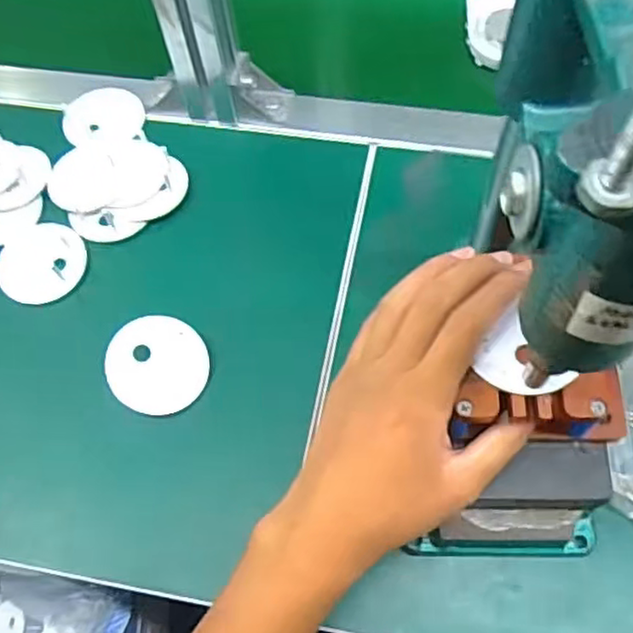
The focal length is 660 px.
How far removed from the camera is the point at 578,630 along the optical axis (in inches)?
13.70

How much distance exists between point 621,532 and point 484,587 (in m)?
0.084

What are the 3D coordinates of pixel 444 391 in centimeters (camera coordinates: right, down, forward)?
(5.8, 3.4, 30.1)

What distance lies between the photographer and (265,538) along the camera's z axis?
321 mm

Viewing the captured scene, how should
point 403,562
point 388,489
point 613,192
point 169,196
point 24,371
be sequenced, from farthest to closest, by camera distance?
point 169,196
point 24,371
point 403,562
point 388,489
point 613,192

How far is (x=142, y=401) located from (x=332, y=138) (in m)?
0.248

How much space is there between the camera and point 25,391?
43.6cm

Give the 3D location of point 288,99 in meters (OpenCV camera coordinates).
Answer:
(-0.021, -0.166, 0.526)

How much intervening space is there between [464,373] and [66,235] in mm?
309

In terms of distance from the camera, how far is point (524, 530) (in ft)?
1.147

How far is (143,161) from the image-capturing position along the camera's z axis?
492 millimetres

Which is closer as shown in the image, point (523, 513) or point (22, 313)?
point (523, 513)

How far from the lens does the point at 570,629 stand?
34.9 cm

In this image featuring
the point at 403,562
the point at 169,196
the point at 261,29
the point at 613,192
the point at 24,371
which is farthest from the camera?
the point at 261,29

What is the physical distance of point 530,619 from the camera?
35.5 cm

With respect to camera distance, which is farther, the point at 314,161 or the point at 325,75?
the point at 325,75

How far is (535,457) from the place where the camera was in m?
0.336

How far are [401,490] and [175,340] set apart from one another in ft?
0.645

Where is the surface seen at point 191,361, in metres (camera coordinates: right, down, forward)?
(-0.081, 0.030, 0.431)

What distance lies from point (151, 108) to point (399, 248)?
0.225 metres

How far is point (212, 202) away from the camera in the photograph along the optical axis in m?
0.508

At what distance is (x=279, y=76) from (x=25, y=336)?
2.211 feet

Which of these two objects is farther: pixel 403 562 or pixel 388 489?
pixel 403 562
